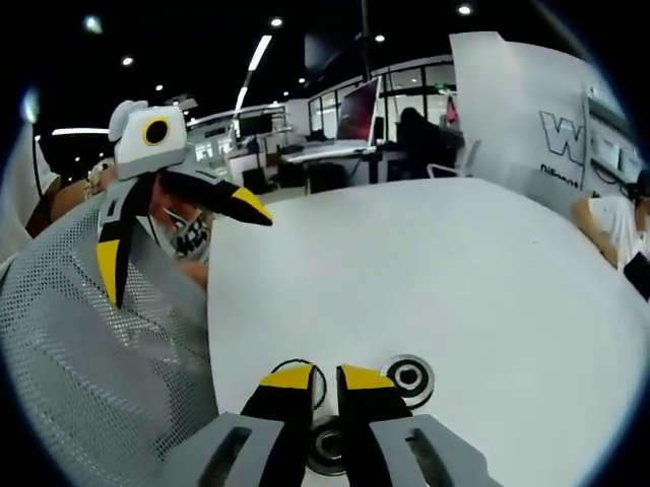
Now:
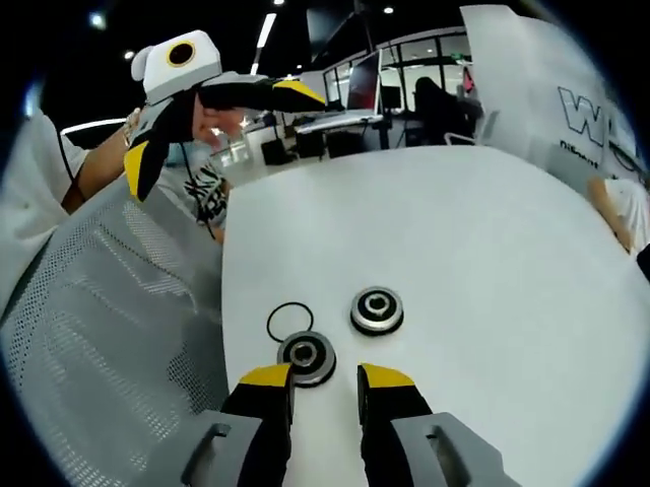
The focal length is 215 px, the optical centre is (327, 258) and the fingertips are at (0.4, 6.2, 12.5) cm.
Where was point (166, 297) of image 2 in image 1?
[145, 350]
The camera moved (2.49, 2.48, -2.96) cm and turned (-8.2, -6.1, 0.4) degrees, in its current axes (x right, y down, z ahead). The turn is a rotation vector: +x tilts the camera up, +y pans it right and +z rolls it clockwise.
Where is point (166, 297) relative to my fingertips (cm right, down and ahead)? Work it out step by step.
Same point in image 1: (145, 350)
Lens distortion: too large to triangulate
Depth: about 17.5 cm
Right of the camera: about -16.8 cm
Down from the camera: about 4.1 cm
Offset = (right, down, depth) - fingertips = (-16.8, 4.1, 17.5) - (0.4, 6.2, 12.5) = (-17.2, -2.1, 5.0) cm
Between the fingers? no
